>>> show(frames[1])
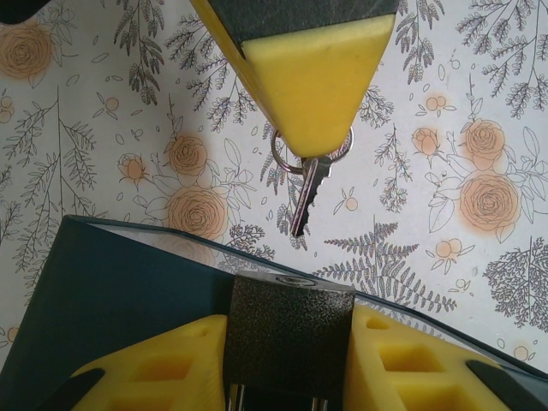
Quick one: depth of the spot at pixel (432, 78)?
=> 22.5 cm.
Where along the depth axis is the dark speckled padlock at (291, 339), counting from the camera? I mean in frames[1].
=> 8.3 cm.
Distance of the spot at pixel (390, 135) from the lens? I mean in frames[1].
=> 22.4 cm.
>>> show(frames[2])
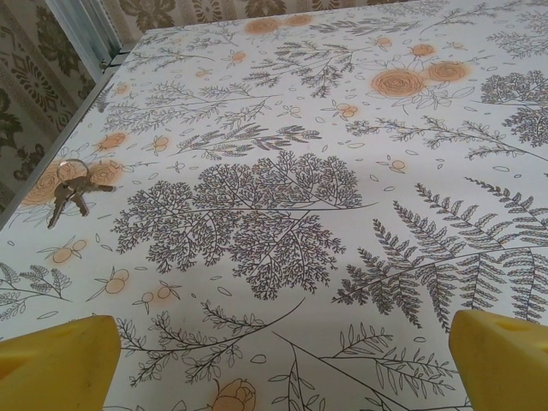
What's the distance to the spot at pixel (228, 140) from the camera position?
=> 25.1 cm.
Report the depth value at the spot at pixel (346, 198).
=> 20.1 cm.
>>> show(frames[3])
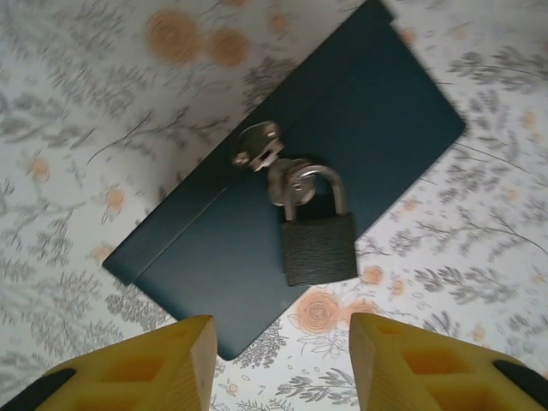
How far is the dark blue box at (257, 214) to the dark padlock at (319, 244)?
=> 3.0 cm.
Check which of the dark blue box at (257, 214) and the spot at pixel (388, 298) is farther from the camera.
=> The spot at pixel (388, 298).
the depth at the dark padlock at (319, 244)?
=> 14.0 cm.
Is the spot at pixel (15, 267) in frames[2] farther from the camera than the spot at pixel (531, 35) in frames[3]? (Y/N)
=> N.
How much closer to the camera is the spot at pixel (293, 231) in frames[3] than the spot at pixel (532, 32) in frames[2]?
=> 14.7 cm.
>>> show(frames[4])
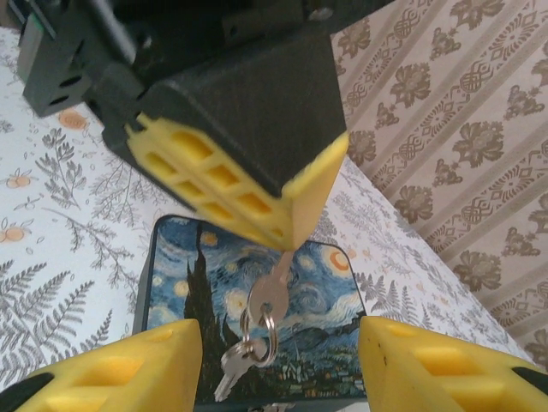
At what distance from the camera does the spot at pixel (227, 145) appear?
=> 7.4 cm.
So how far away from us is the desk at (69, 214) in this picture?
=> 29.5 cm.
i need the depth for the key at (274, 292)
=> 11.0 cm.
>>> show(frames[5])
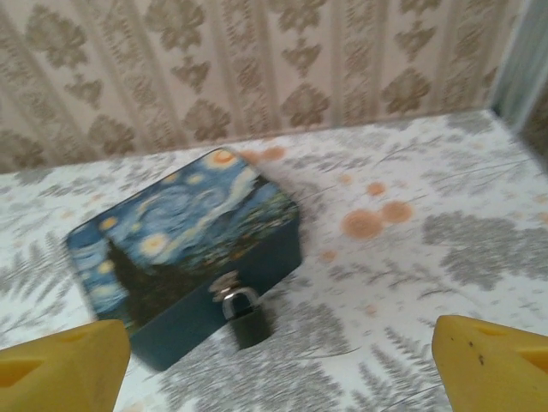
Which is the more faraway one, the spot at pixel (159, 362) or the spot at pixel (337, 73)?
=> The spot at pixel (337, 73).
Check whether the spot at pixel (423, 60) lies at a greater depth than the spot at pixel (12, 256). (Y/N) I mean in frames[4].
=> Y.
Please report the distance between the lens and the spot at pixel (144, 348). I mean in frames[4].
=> 7.3 cm.
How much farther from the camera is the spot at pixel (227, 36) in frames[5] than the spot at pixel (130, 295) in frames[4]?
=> 11.7 cm.
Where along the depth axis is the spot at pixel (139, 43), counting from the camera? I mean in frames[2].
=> 38.8 cm.
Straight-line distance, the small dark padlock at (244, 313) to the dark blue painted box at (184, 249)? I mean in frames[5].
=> 7.1 cm.
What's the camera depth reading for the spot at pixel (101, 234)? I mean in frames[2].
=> 21.1 cm.
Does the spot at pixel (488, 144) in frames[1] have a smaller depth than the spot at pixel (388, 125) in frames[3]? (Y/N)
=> N.
